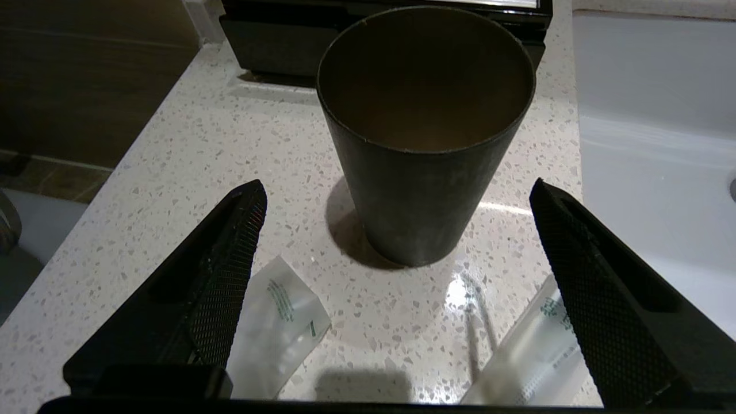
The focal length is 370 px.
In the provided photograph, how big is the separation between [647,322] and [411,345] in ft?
0.431

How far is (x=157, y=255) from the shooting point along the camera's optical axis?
225mm

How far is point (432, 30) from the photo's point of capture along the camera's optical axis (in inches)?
5.96

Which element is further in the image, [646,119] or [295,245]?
[646,119]

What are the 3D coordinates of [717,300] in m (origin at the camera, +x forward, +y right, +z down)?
(0.328, 0.307, 0.078)

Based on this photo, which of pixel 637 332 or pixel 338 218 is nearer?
pixel 637 332

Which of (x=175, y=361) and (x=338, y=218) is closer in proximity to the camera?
(x=175, y=361)

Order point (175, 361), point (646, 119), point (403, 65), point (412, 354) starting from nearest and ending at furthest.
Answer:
point (175, 361) → point (403, 65) → point (412, 354) → point (646, 119)

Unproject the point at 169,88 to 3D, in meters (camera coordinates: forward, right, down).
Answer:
(0.392, -0.209, -0.131)

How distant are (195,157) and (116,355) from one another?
0.223 m

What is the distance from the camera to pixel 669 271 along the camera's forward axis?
344 mm

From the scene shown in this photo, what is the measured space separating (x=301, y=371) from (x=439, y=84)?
153 mm

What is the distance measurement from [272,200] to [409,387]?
136mm

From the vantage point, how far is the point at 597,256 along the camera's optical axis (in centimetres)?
8.7

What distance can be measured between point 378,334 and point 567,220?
0.121m

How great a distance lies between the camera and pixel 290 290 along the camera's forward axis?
0.193 meters

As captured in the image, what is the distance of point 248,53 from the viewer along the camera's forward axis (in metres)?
0.272

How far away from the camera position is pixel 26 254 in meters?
0.508

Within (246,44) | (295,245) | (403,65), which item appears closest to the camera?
(403,65)

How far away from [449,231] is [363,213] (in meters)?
0.040

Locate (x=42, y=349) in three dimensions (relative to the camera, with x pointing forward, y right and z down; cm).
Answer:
(20.1, -17.6, 7.4)

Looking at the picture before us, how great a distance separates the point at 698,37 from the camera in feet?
1.111

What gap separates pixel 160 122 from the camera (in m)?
0.283
